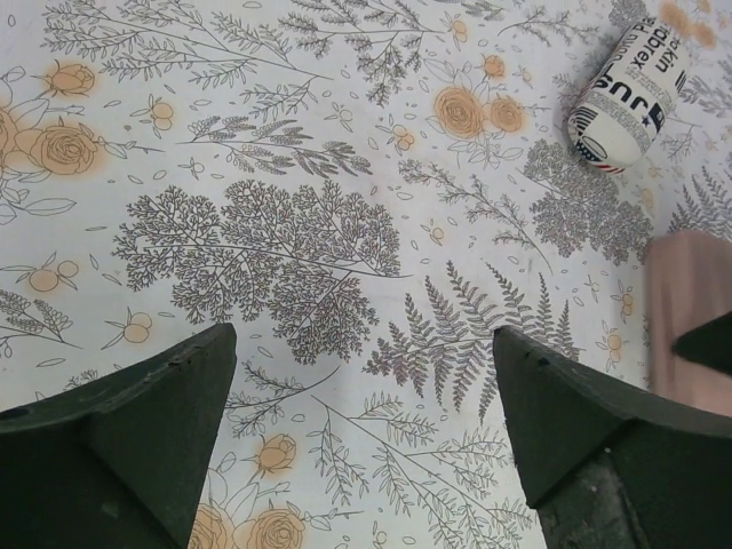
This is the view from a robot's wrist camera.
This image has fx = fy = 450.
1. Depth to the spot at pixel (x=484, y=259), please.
Maybe 0.295 metres.
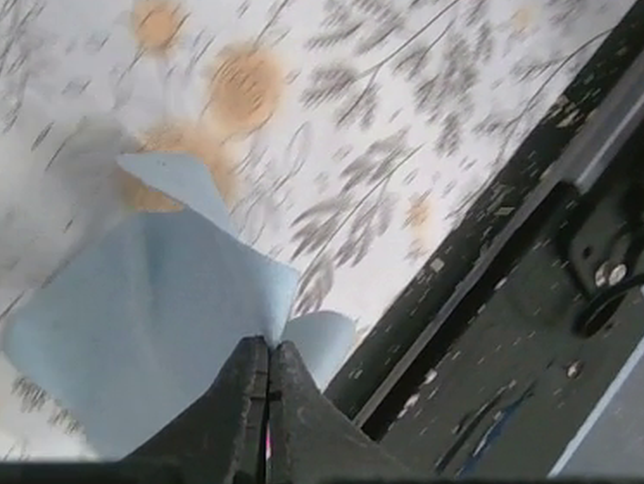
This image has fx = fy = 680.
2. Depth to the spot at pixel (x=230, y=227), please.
Maybe 0.245 metres.
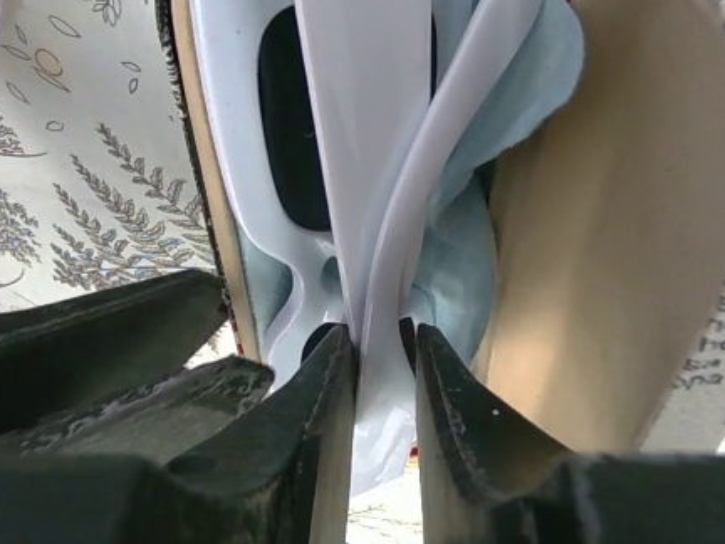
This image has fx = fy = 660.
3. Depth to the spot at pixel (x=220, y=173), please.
Maybe 0.115 metres.
